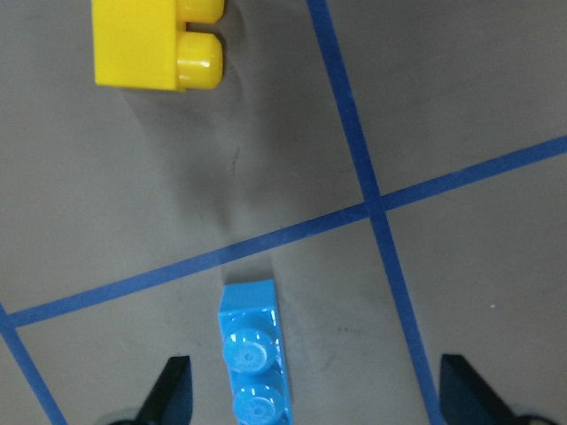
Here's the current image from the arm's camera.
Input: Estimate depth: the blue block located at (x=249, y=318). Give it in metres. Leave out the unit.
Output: 0.213
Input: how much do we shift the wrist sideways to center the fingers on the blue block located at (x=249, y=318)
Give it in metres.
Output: 0.032 left
